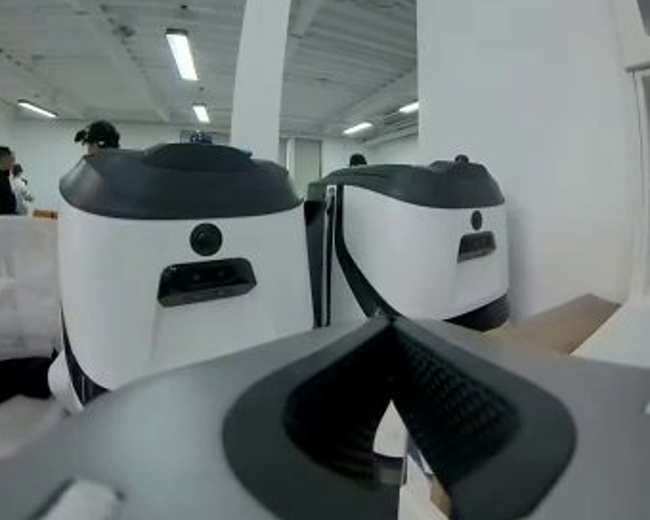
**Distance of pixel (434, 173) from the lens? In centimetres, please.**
65.0 cm.

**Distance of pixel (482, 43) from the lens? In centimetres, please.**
83.4 cm.

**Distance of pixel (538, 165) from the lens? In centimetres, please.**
74.6 cm.

